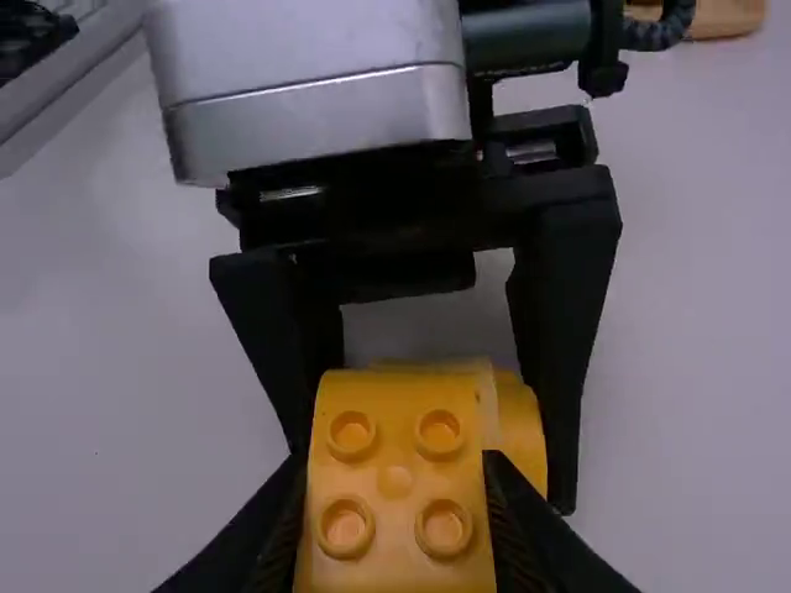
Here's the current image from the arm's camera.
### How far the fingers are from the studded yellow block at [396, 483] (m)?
0.010 m

